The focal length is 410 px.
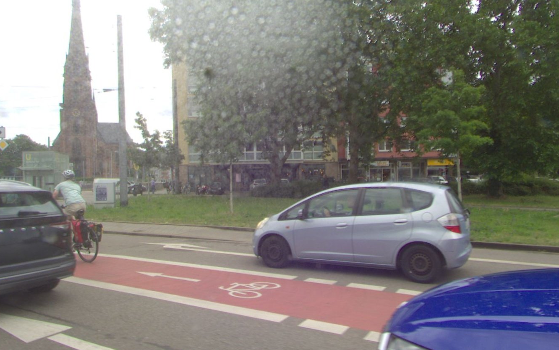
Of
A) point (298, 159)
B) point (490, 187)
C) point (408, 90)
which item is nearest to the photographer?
point (408, 90)

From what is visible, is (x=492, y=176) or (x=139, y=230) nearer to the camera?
(x=139, y=230)

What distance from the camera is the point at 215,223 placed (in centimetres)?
1452

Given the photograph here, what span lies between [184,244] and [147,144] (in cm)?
1830

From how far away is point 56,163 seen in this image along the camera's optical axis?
3689 centimetres

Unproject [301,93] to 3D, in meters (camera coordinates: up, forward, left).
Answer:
(4.96, 26.31, -1.32)

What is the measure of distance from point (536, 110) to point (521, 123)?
258 cm

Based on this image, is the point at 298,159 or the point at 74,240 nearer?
the point at 74,240

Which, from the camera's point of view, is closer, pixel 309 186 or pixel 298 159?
pixel 309 186

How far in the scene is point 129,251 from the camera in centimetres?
942

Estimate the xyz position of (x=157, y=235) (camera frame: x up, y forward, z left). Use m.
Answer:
(-1.77, 12.39, 3.74)

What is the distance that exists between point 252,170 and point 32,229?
154 feet

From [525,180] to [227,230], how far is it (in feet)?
74.7

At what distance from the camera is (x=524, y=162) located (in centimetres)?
2439

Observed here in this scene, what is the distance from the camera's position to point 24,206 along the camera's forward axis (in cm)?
553

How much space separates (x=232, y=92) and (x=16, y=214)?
14506 millimetres

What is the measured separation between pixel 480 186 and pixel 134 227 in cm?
2578

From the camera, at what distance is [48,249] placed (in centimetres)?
473

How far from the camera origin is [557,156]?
22.4 m

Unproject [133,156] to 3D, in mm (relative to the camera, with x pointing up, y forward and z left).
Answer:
(1184, 27086, 9803)

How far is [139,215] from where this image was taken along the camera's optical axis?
18087 mm

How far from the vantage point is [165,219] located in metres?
16.2

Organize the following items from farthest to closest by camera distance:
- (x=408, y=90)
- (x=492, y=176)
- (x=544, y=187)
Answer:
(x=544, y=187) → (x=492, y=176) → (x=408, y=90)
